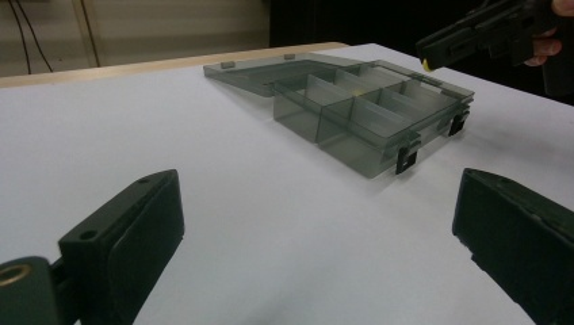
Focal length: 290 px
- the surface at 87,25 vs the box located at 366,114 depth delta (cm): 92.8
- distance the surface at 313,163 to the box located at 366,114 (cm): 7.3
- nearer item, the surface at 398,174 vs the surface at 314,29: surface at 398,174
- depth at the surface at 521,287 (cm): 6.6
- the surface at 405,186 distance from viewpoint (cm): 24.4
- the surface at 313,163 depth (cm): 25.5
- direct distance the surface at 405,186–the surface at 87,25 (cm): 145.8
- the surface at 18,140 depth (from camera) (cm): 23.4
